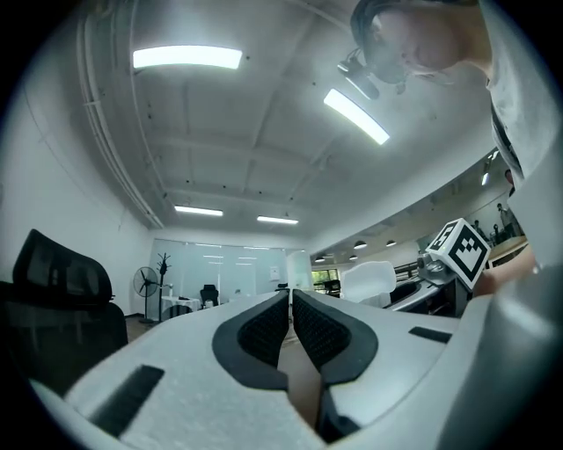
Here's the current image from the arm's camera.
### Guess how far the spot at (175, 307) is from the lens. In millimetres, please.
2364 mm

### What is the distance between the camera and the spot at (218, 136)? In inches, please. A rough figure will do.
86 in

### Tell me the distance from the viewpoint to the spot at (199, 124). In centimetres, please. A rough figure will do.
186 cm

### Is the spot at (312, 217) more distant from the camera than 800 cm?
No

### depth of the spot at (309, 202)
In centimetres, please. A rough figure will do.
457 cm

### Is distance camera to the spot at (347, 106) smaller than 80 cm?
No

